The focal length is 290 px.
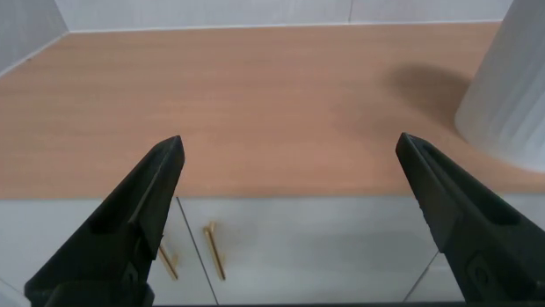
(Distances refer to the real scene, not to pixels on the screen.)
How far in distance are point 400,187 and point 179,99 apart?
0.368 m

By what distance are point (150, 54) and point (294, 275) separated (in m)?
0.560

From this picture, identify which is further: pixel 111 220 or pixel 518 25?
pixel 518 25

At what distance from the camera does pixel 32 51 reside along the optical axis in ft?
2.168

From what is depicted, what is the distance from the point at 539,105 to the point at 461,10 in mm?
609

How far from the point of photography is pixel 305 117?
443 millimetres

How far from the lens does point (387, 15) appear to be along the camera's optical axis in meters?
0.781

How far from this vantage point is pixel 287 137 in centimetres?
40.6

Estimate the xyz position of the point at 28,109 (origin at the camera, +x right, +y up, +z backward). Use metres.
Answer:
(-0.409, 0.074, -0.473)

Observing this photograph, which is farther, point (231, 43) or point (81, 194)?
point (231, 43)

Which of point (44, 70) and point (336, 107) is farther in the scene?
point (44, 70)

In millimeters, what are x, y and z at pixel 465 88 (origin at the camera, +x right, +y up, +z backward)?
(347, 117, -514)

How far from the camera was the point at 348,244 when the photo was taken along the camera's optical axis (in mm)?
439

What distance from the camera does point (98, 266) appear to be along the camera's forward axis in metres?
0.069

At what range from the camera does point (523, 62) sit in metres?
0.318

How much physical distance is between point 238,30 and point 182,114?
419 mm

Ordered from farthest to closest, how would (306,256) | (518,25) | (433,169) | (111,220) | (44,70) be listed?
(44,70)
(306,256)
(518,25)
(433,169)
(111,220)

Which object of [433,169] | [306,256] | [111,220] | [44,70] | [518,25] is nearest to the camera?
[111,220]

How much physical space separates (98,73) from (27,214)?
0.330 metres

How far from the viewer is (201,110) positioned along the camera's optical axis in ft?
1.511

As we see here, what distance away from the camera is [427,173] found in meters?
0.106

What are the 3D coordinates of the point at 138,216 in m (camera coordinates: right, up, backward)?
(-0.040, -0.019, -0.085)
